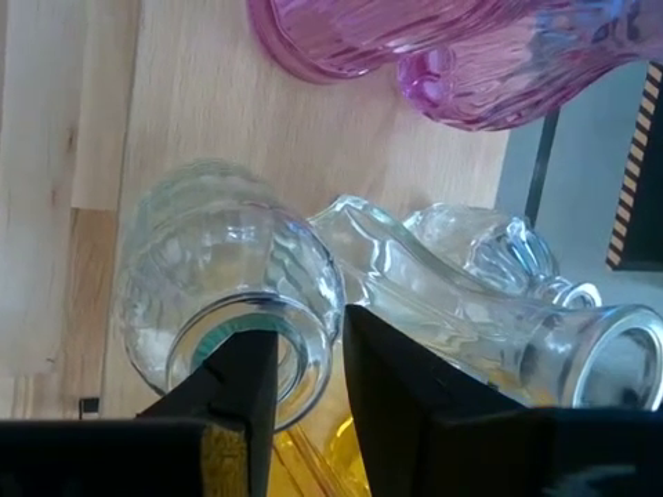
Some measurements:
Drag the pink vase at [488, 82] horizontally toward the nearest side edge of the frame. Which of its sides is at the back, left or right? Left.
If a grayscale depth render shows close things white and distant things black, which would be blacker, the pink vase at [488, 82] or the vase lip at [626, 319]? The pink vase.
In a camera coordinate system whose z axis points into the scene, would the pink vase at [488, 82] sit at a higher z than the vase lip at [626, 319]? Yes.
